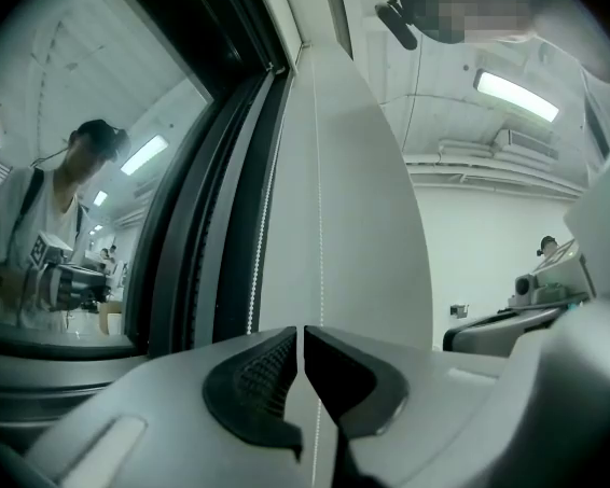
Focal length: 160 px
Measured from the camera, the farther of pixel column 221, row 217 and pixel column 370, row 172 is pixel column 370, row 172.
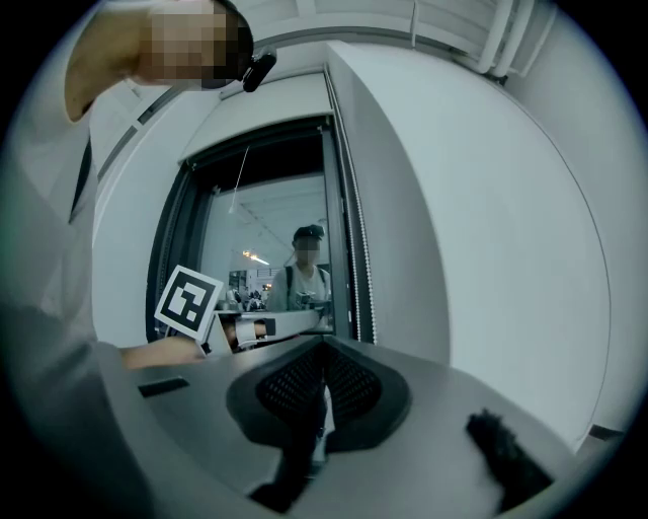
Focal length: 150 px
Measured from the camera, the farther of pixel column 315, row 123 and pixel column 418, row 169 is pixel column 315, row 123.
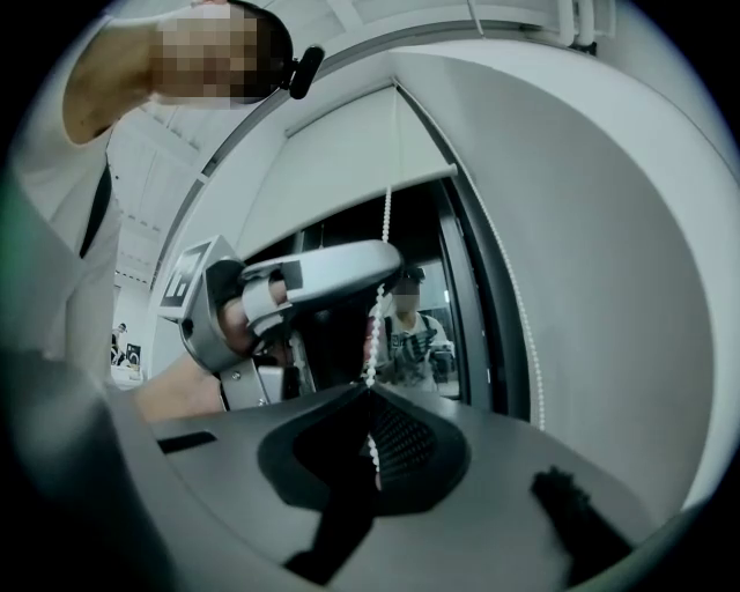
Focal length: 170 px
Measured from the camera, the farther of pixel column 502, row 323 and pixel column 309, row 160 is pixel column 309, row 160.
